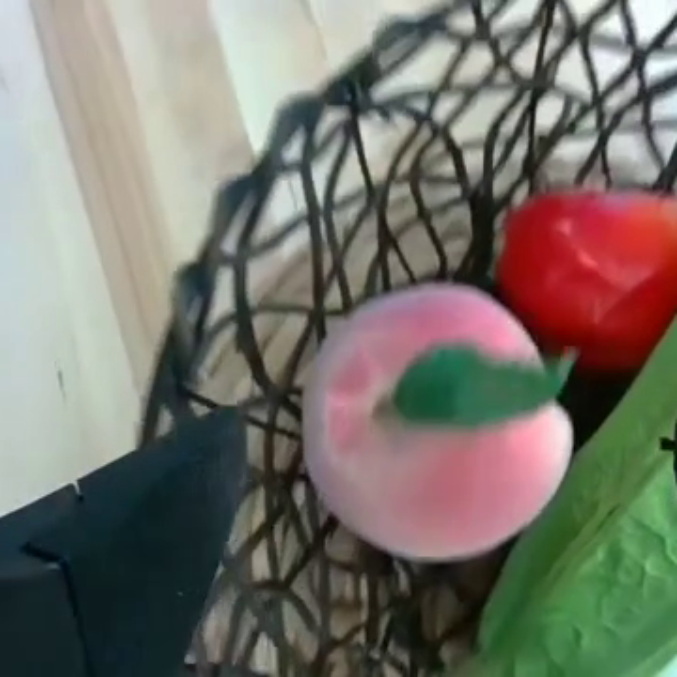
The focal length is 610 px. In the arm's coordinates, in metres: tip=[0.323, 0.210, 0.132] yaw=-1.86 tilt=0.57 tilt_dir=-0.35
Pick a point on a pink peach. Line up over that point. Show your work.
Pink peach: pixel (437, 442)
Where the gripper would land: (452, 452)
Offset right in the image ≈ -0.004 m
Offset up in the image ≈ 0.002 m
Image right, in the arm's axes = (cos(yaw), sin(yaw)) = (cos(-1.86), sin(-1.86)) = (-0.285, -0.958)
Image up, in the arm's axes = (-sin(yaw), cos(yaw)) = (0.958, -0.285)
Move = offset right * image right + offset up * image up = -0.004 * (-0.285, -0.958) + 0.002 * (0.958, -0.285) = (0.003, 0.003) m
Goal = tip + move = (0.323, 0.210) + (0.003, 0.003) = (0.326, 0.213) m
Distance to move = sqrt(0.003^2 + 0.003^2) = 0.004 m
Lined up already (within 0.02 m)? 0.004 < 0.02, so yes
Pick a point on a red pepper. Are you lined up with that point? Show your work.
Red pepper: pixel (615, 273)
Where the gripper would land: (452, 452)
Offset right in the image ≈ 0.056 m
Offset up in the image ≈ 0.057 m
Image right, in the arm's axes = (cos(yaw), sin(yaw)) = (cos(-1.86), sin(-1.86)) = (-0.285, -0.958)
Image up, in the arm's axes = (-sin(yaw), cos(yaw)) = (0.958, -0.285)
Move = offset right * image right + offset up * image up = 0.056 * (-0.285, -0.958) + 0.057 * (0.958, -0.285) = (0.039, -0.070) m
Goal = tip + move = (0.323, 0.210) + (0.039, -0.070) = (0.362, 0.140) m
Distance to move = sqrt(0.039^2 + (-0.070)^2) = 0.080 m
Lined up (within 0.02 m)? 0.080 >= 0.02, so no
